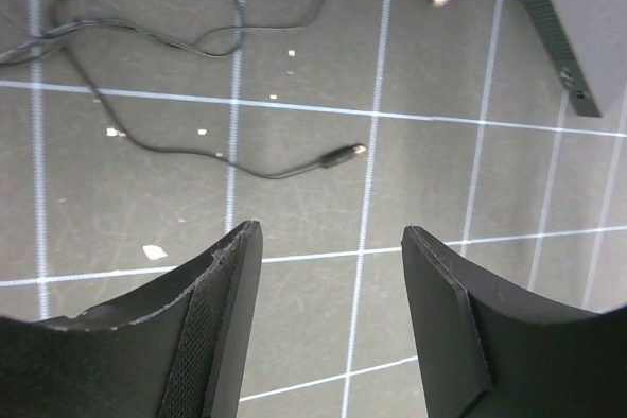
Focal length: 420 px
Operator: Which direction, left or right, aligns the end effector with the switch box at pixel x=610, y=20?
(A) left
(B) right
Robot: B
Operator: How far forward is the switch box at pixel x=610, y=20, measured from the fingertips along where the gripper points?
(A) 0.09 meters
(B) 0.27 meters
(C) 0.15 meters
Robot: B
